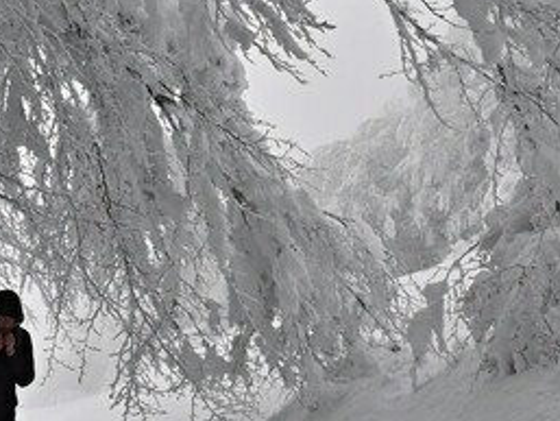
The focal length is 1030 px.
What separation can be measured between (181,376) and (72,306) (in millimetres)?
805

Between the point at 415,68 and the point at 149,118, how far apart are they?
66.5 inches

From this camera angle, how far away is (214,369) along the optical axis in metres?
7.12

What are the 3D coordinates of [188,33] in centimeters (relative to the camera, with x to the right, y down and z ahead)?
(-53, -102, 587)

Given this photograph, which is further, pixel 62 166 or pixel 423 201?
pixel 423 201

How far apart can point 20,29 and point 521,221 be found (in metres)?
3.25

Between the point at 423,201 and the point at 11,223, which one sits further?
the point at 423,201

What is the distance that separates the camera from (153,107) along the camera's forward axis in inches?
228

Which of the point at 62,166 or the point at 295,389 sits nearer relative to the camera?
the point at 62,166

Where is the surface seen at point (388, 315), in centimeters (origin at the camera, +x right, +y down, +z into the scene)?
(81, 78, 797)

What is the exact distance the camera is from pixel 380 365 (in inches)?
301

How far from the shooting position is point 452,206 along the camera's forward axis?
2554cm

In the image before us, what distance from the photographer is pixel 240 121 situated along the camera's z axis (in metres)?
6.94

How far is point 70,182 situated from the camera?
5529 mm

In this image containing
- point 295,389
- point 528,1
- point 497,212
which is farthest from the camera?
point 295,389

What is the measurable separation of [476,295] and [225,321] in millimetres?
2628

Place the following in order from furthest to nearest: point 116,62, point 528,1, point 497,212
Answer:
point 497,212
point 116,62
point 528,1

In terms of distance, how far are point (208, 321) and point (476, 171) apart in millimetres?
17117

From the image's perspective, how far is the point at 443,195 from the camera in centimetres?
2529

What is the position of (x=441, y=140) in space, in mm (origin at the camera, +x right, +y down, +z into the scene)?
(3630, -1602, 23972)

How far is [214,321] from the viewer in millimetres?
7333

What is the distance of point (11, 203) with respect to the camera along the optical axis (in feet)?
17.1

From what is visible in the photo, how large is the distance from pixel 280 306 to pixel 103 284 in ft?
5.34
